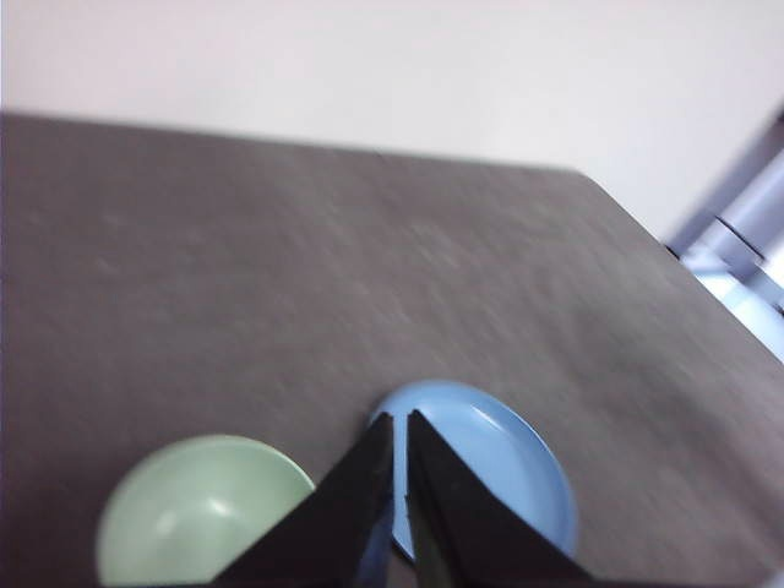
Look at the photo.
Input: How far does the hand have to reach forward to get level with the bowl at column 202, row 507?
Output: Approximately 22 cm
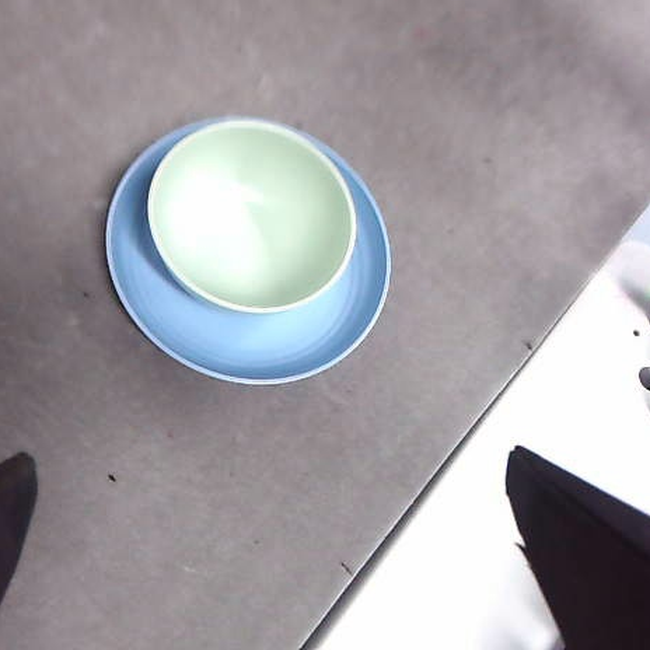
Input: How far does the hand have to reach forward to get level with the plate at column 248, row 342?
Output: Approximately 30 cm
